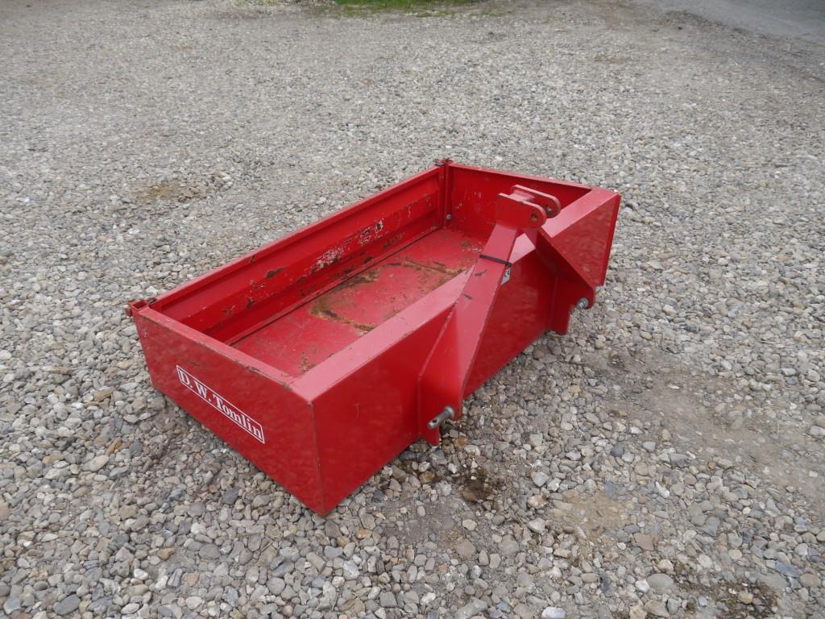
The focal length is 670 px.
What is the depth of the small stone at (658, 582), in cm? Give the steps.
Edge pixels: (647, 581), (673, 581)
Actual size ≈ 6.2 cm
Size in pixels = 673 − 647 = 26 px
Depth = focal length × actual size ÷ size in pixels = 670 × 6.2 ÷ 26 = 159.8 cm
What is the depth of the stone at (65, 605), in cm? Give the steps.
Edge pixels: (55, 612), (79, 598)
Actual size ≈ 6.5 cm
Size in pixels = √((79 − 55)² + (612 − 598)²) = 28 px
Depth = focal length × actual size ÷ size in pixels = 670 × 6.5 ÷ 28 = 155.5 cm
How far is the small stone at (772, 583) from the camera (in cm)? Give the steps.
Edge pixels: (758, 575), (785, 588)
Actual size ≈ 7.2 cm
Size in pixels = √((785 − 758)² + (588 − 575)²) = 30 px
Depth = focal length × actual size ÷ size in pixels = 670 × 7.2 ÷ 30 = 160.8 cm
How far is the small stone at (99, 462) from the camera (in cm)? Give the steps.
Edge pixels: (87, 470), (108, 455)
Actual size ≈ 7.1 cm
Size in pixels = √((108 − 87)² + (470 − 455)²) = 26 px
Depth = focal length × actual size ÷ size in pixels = 670 × 7.1 ÷ 26 = 183.0 cm
